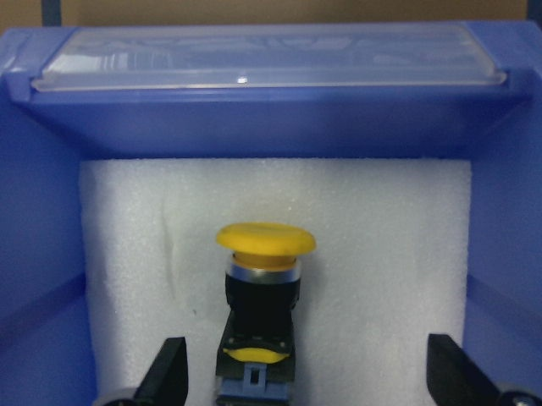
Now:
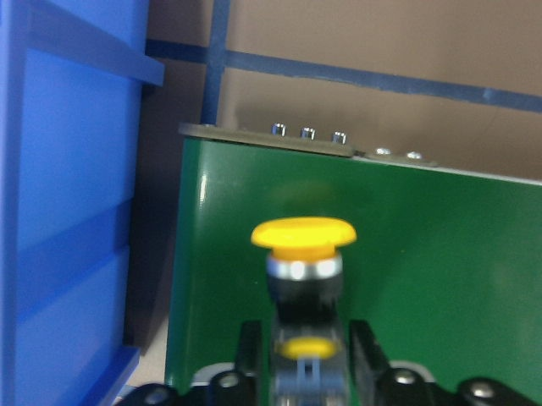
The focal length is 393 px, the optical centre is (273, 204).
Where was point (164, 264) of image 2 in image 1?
out of view
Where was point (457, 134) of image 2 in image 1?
out of view
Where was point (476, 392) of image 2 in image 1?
on the gripper
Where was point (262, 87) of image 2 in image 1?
out of view
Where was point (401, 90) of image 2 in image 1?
out of view
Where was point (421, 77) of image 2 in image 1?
out of view
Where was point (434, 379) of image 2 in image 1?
on the gripper
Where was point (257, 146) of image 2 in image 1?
out of view
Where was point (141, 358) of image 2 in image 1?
out of view
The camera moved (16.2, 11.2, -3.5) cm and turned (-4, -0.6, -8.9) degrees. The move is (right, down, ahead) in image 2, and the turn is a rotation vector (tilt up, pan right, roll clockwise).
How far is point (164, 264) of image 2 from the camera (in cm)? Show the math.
Same point in image 1: out of view, so can't triangulate
Depth by eye ≈ 25.8 cm
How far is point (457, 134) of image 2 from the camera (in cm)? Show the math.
Same point in image 1: out of view, so can't triangulate
Depth by eye ≈ 24.0 cm
